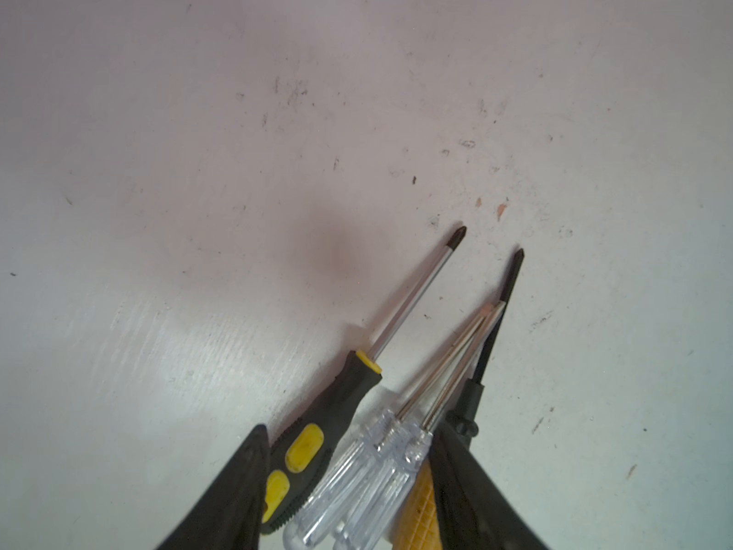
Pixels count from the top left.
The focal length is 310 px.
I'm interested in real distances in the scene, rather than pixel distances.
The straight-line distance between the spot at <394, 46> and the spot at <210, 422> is 18.5 cm.
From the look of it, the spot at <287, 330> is 14.5 cm from the camera.
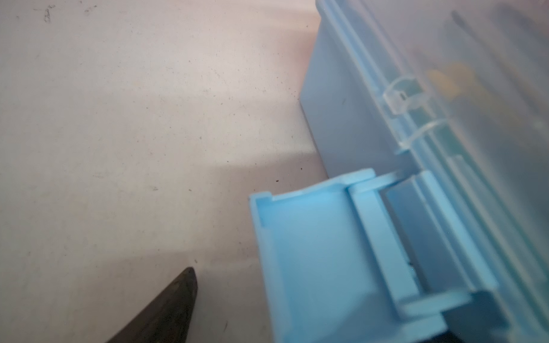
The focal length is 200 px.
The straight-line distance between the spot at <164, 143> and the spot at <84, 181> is 4.3 cm.
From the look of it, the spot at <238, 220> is 11.8 cm from the camera.
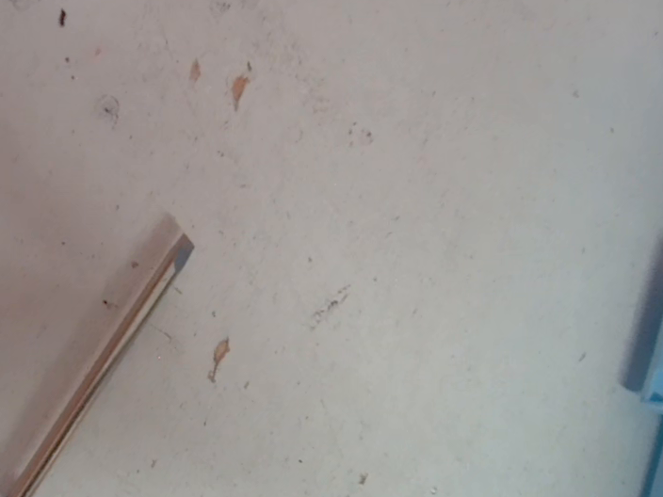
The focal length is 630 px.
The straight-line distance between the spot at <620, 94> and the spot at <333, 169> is 11.1 cm.
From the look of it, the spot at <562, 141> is 23.1 cm from the camera.
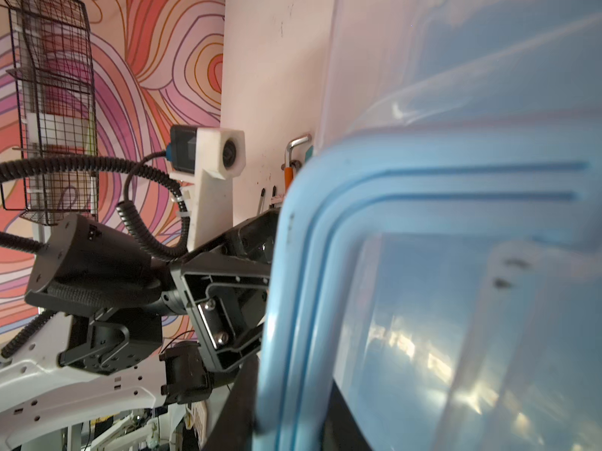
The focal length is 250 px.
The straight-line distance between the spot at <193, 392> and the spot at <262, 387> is 42.9 cm.
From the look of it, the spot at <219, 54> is 66.4 cm from the camera.
